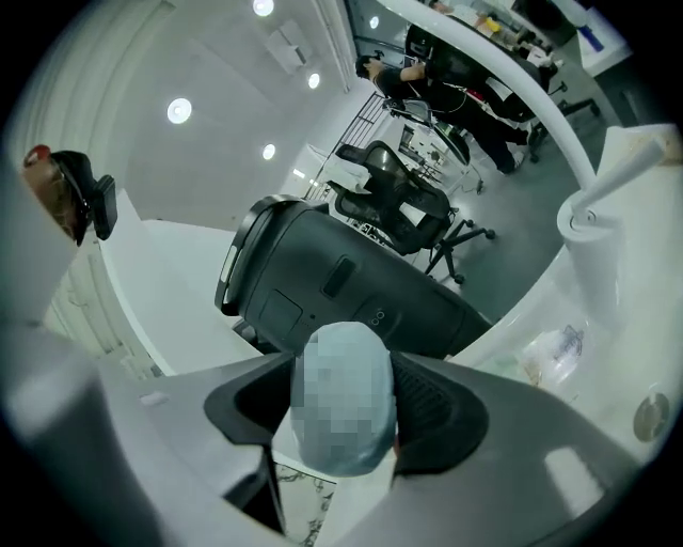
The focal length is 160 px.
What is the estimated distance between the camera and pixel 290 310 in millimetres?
486

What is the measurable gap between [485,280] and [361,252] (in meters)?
0.867

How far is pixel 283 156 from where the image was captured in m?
4.627

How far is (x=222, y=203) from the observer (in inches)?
155.10

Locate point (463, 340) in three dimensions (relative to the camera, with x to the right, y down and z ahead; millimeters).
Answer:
(400, 219, 431)

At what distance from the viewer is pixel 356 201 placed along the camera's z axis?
3.127 feet

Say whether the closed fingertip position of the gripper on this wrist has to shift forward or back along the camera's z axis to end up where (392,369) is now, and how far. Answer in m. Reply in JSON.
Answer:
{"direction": "back", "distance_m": 0.022}

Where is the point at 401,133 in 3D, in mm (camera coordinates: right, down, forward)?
(2057, -4765, 4261)

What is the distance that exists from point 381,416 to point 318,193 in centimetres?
628.9

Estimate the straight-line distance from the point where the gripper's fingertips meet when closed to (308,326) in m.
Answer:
0.408

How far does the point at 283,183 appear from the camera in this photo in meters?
5.570

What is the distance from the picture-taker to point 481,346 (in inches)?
6.33

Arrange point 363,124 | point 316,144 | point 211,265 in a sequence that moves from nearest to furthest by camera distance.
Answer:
point 211,265
point 363,124
point 316,144

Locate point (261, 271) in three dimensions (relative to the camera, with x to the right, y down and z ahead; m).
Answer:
(-0.252, -0.004, 0.482)

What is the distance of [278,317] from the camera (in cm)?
50.3

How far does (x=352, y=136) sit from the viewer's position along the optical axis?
449.8 centimetres

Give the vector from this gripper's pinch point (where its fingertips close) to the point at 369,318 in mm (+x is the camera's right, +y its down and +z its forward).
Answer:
(90, 79, 346)

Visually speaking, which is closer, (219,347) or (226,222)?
(219,347)

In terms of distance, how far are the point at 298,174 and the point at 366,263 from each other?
6433 mm

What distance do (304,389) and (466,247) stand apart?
1.459 meters

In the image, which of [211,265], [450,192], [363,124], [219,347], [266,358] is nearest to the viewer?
[266,358]

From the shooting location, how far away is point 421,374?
0.061 m

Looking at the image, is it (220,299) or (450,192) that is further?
(450,192)

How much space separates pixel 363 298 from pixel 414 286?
0.524 ft

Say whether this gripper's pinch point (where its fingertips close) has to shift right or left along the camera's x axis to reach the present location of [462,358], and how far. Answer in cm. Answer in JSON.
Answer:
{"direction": "right", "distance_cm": 17.4}

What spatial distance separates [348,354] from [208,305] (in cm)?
65.0

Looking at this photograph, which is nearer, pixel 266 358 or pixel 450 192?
pixel 266 358
